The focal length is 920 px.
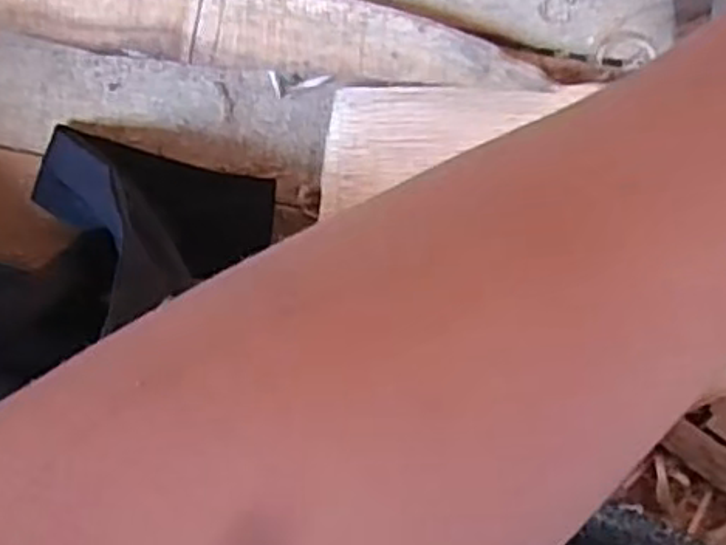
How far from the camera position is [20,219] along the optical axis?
0.353 metres

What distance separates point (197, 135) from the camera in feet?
1.121

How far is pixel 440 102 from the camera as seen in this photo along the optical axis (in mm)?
318

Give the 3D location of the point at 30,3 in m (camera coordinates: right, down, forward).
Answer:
(-0.118, -0.095, 0.318)

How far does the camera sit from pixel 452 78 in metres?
0.306

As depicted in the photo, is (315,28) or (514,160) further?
(315,28)

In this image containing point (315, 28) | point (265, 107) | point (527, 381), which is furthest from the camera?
point (265, 107)

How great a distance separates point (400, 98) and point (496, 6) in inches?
1.88

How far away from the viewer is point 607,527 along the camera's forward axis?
0.731ft

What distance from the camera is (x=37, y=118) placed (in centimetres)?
34.6

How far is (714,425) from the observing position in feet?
1.078

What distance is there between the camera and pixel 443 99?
318 millimetres

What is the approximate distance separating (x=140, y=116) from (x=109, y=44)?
35 millimetres

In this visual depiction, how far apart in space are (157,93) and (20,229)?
76 millimetres

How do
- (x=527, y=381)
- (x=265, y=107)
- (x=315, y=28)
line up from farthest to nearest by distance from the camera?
(x=265, y=107) → (x=315, y=28) → (x=527, y=381)

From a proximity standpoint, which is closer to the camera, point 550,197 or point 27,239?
point 550,197

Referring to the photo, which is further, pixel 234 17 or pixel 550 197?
pixel 234 17

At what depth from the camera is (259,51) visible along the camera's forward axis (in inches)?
12.27

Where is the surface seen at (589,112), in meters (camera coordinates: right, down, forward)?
(0.043, -0.030, 0.174)

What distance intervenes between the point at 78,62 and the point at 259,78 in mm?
70

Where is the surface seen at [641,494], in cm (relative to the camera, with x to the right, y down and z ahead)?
(10.0, 8.0, 34.0)
